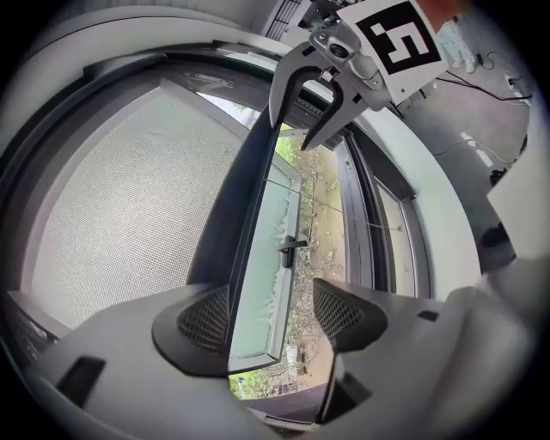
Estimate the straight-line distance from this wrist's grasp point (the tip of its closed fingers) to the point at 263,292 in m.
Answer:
0.350

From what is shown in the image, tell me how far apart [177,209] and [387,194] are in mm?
1047

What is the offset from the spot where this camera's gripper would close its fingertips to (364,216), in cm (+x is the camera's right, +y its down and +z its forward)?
(19.8, -5.8, 14.8)

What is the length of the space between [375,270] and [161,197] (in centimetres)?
49.6

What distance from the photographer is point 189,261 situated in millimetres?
278

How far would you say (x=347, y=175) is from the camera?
0.386 metres

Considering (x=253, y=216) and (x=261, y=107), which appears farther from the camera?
(x=261, y=107)

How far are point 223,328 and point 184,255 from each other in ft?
0.823

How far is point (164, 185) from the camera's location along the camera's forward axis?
0.885ft

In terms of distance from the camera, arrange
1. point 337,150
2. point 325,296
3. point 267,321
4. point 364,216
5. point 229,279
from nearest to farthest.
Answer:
point 325,296 < point 229,279 < point 364,216 < point 267,321 < point 337,150

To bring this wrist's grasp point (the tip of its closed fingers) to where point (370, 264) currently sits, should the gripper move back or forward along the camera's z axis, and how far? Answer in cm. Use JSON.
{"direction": "forward", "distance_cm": 10.0}

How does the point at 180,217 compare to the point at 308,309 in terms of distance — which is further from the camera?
the point at 308,309

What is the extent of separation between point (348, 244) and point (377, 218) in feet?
0.365

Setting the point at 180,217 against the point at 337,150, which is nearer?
the point at 180,217

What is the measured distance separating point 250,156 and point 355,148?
41.3cm

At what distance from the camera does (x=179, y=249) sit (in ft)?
0.878

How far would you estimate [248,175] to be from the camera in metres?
0.139

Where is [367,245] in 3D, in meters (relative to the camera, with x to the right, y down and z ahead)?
(0.193, 0.054, 0.230)

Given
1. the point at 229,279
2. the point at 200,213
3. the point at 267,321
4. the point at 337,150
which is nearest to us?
the point at 229,279

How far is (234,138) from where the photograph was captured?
18.30 inches

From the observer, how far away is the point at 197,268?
3.97 inches

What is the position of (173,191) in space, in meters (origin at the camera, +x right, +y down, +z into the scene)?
(-0.260, -0.073, 0.284)

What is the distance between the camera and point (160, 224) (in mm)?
249

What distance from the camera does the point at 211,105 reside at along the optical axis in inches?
14.42

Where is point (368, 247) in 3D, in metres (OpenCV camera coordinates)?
(0.193, 0.057, 0.227)

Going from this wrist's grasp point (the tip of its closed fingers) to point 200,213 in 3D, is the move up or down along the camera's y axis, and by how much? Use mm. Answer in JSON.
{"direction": "up", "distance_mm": 69}

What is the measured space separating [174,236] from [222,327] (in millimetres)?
268
